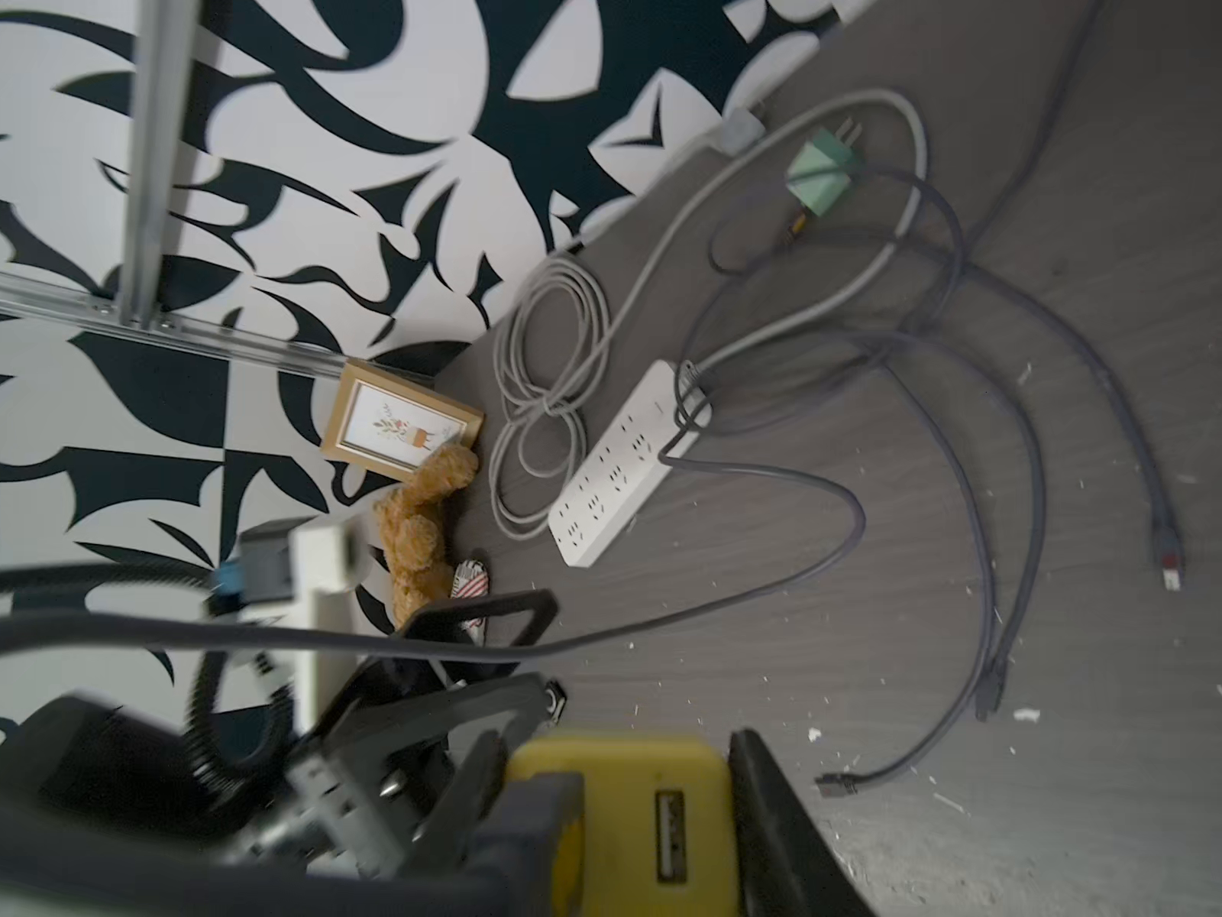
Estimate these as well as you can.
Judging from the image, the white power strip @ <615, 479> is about 208 millimetres long.
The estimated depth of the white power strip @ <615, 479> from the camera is 522 millimetres.
